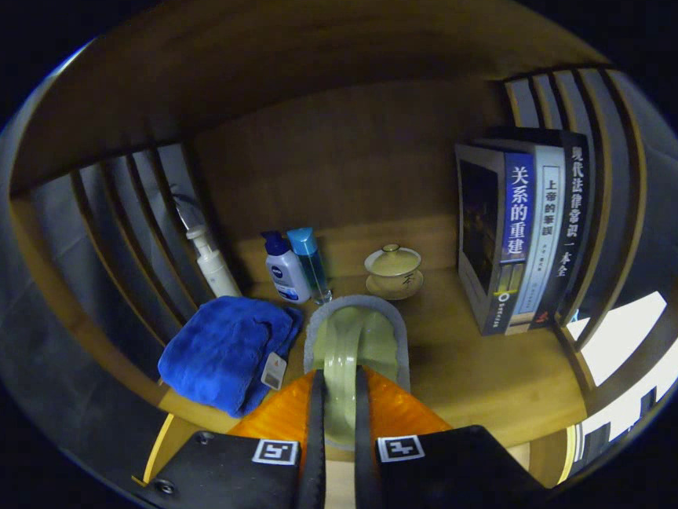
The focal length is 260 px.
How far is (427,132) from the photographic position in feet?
1.09

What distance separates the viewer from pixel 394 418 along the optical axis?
0.240ft

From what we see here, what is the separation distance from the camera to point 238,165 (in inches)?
16.15

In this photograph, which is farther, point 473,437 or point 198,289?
point 198,289

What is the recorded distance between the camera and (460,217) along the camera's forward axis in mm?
368

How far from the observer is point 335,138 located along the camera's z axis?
1.194 ft

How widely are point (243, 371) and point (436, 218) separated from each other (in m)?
0.38

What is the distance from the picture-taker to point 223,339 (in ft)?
0.94

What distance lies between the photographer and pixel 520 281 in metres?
0.22

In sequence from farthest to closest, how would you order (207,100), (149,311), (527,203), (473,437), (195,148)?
1. (195,148)
2. (149,311)
3. (207,100)
4. (527,203)
5. (473,437)

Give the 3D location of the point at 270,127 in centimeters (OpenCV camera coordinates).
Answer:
(-11.2, -24.2, 36.6)

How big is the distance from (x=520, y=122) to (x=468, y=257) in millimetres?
265

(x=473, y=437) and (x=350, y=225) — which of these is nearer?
(x=473, y=437)

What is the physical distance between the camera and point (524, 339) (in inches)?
9.80

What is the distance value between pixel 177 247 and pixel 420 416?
42.5 centimetres

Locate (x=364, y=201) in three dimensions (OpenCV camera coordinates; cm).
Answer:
(4.2, -10.0, 41.4)

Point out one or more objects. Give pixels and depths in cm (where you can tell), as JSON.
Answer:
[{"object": "blue towel", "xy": [222, 351], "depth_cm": 26.5}, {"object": "wooden table", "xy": [497, 368], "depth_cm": 22.7}, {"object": "slipper", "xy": [354, 345]}, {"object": "lidded cup", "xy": [393, 270], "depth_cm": 36.0}]

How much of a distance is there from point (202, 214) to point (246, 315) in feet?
0.86
